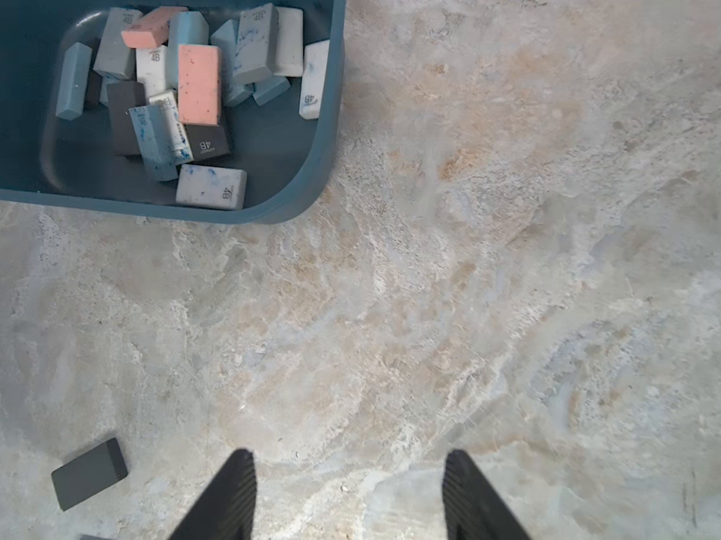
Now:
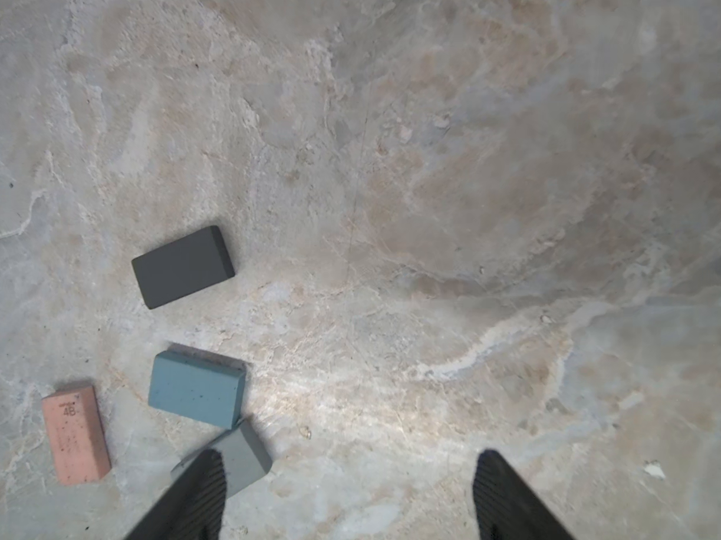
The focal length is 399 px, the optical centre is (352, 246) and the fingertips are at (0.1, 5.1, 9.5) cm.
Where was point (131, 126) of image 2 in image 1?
[56, 368]
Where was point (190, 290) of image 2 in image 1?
[95, 491]
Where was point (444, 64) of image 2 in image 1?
[258, 310]
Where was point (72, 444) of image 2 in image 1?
out of view
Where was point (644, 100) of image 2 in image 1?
[384, 325]
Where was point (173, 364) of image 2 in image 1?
out of view
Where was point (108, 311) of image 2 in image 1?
[36, 513]
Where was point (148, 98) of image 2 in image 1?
[68, 347]
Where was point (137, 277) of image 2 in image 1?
[54, 486]
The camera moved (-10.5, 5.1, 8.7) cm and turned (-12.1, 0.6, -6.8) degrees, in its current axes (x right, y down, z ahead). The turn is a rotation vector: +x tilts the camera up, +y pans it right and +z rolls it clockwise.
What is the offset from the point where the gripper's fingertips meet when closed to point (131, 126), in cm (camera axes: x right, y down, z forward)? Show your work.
Match in image 1: (56, 368)
Lens distortion: small, but non-square pixels can throw off triangulation
Depth ≈ 19.8 cm
Right of the camera ≈ -11.0 cm
Down from the camera ≈ -5.6 cm
Offset = (right, down, depth) − fingertips = (-11.0, -5.6, 19.8) − (0.1, 5.1, 9.5) = (-11.1, -10.7, 10.3) cm
Between the fingers? no
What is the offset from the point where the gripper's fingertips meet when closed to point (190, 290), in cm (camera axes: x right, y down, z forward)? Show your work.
Match in image 1: (95, 491)
Lens distortion: small
Corrected for the turn = (95, 491) rotated by (12.1, -0.6, 6.8) degrees = (92, 360)
Disparity in x = 92 − 190 = -98 px
Pixels from centre = 92 − 352 = -260 px
Depth = (focal length × move right − pixels from centre × move ahead) / disparity = (399 × (-10.5) − (-260) × 8.7) / (-98) = (-4189.5 − (-2262)) / (-98) = -1927.5 / (-98) = 19.7 cm
Right of the camera ≈ -8.0 cm
Down from the camera ≈ 2.0 cm
Offset = (right, down, depth) − fingertips = (-8.0, 2.0, 19.7) − (0.1, 5.1, 9.5) = (-8.1, -3.1, 10.2) cm
Between the fingers? no
